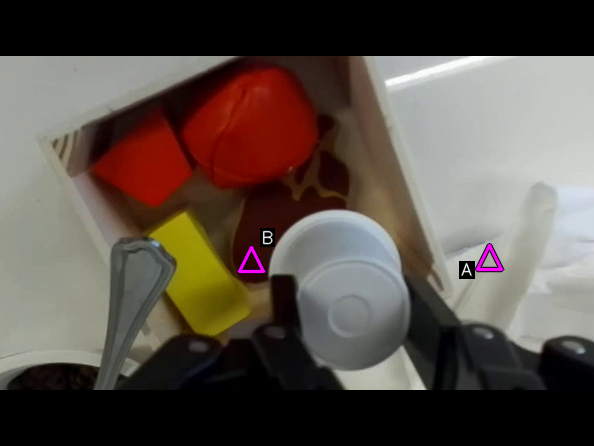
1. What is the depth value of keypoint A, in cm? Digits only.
26.5
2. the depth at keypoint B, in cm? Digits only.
26.7
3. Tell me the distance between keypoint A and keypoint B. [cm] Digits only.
11.8
